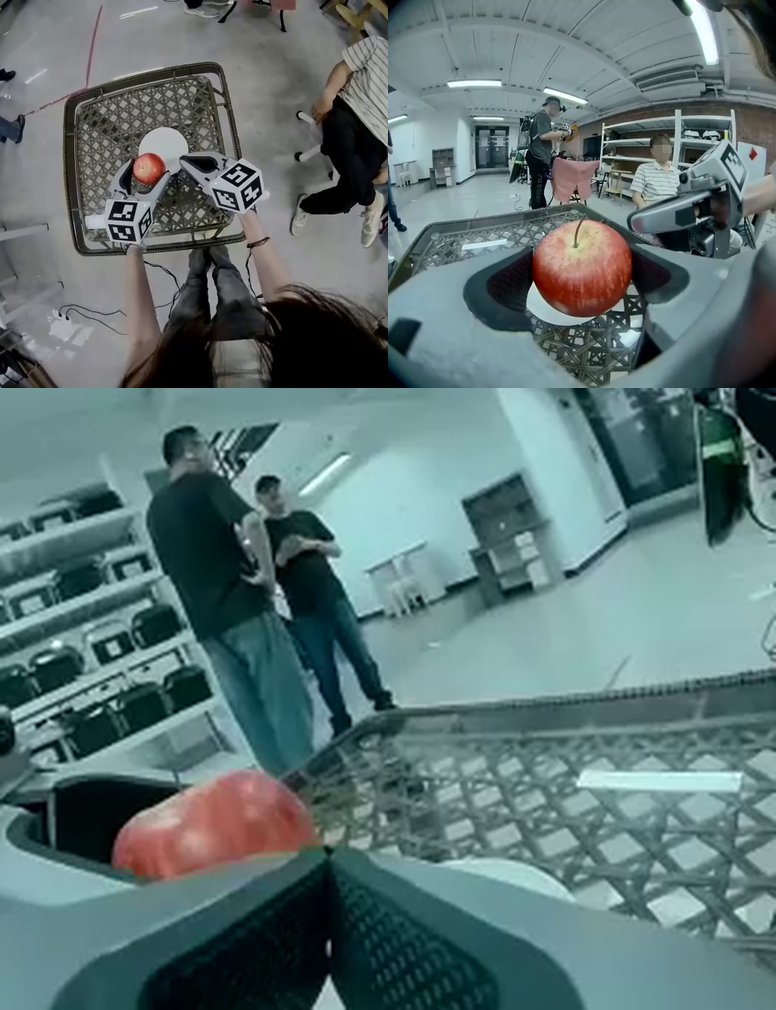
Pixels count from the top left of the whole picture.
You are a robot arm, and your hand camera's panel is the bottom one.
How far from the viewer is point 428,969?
83 millimetres

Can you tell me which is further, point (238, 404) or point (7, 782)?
point (238, 404)

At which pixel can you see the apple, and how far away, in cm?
[211, 826], 14.6 cm

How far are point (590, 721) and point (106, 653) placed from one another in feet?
8.300

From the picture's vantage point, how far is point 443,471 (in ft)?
14.855

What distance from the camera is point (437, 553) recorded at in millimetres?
5015

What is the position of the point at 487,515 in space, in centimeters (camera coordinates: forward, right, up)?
(460.7, 114.6, 200.0)

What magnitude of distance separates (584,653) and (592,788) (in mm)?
2377

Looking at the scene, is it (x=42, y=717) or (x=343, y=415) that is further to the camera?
(x=343, y=415)

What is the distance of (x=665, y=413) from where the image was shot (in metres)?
4.432

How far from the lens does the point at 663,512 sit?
509.6 centimetres

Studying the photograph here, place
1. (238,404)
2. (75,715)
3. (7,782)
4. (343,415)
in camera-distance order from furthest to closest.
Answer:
(343,415) → (238,404) → (75,715) → (7,782)

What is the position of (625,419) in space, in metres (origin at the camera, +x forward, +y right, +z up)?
(4.776, 3.221, 3.506)

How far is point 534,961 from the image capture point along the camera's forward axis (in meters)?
0.075

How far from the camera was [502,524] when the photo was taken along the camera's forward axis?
15.029 feet

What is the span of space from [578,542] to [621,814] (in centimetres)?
499.1

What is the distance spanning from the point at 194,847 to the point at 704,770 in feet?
1.031

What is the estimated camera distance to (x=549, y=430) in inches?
175.95
